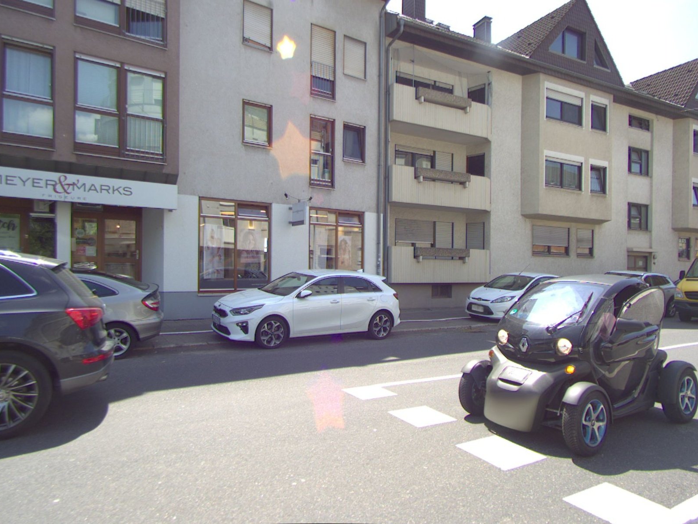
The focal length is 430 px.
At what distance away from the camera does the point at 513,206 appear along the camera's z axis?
61.3 ft

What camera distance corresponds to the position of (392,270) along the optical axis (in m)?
15.2

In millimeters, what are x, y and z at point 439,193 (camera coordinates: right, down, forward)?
(3358, -2459, 16239)

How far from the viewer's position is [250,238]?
42.0 feet

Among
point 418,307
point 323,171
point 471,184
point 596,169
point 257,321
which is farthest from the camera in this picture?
point 596,169

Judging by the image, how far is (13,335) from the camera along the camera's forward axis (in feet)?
11.7

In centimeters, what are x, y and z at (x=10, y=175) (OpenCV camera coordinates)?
(-720, -177, 879)

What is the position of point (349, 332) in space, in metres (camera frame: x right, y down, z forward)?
(-0.01, 1.56, 9.93)

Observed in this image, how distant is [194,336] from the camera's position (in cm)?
895

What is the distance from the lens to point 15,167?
29.5 feet

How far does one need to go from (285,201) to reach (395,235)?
17.9ft

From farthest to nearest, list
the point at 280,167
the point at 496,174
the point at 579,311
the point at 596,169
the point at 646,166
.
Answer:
the point at 646,166 → the point at 596,169 → the point at 496,174 → the point at 280,167 → the point at 579,311

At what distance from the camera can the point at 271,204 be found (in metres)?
12.9

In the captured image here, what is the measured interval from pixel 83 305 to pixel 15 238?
8727mm

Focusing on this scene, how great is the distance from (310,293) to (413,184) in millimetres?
8337

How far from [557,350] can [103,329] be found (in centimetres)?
420

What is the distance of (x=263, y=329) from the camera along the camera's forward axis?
8.16 m

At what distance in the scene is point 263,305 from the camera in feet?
26.8

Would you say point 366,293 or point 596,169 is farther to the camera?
point 596,169

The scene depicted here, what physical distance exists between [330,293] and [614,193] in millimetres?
19206

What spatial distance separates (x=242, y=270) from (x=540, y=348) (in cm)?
1304

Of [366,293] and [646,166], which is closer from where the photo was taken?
[366,293]

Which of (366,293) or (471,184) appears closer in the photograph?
(366,293)
